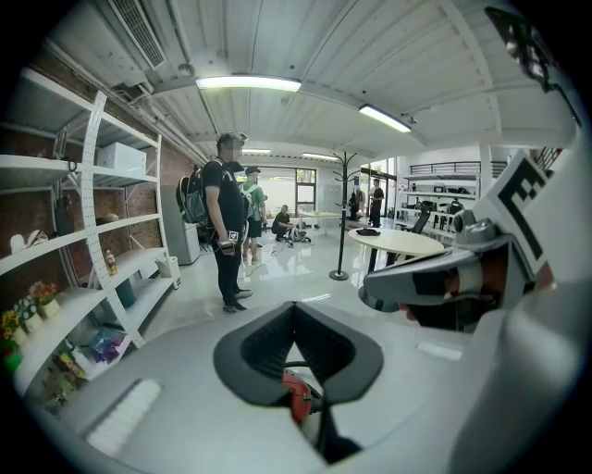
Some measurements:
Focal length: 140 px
Depth check: which is nearer the camera, point x=271, y=302 or point x=230, y=257? -> point x=230, y=257
Find the difference in distance from the camera, point x=361, y=155 versus point x=183, y=230. Give it in meters. Digits only. -> 1.83
Looking at this photo, what's the depth of point x=417, y=177 (meters)? Digits only. -> 2.59
Estimate depth: point x=375, y=136. Give it in meters. Digits only. -> 2.84
Determine whether point x=202, y=146 is located at a distance greater than 7 m from the camera. True or false? -> False
Based on this photo, what's the distance between point x=230, y=257 and point x=183, y=230 (meters)? Digits only. -> 1.70
